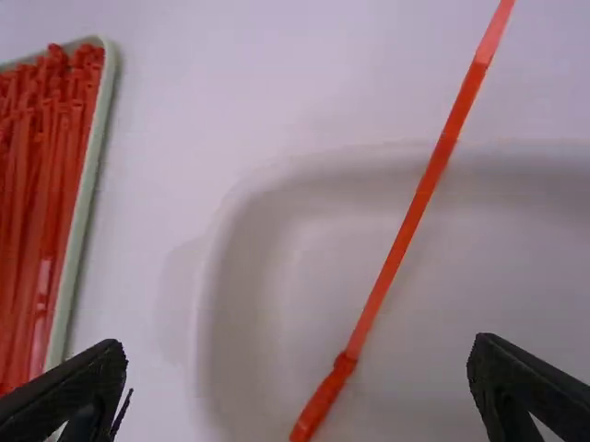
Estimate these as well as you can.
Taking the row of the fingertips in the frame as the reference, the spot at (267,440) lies below it.
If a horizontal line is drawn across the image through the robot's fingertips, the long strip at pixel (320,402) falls below it.
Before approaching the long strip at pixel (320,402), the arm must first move 1.1 centimetres right and 7.8 centimetres down.
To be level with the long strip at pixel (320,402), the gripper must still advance 4.7 centimetres.
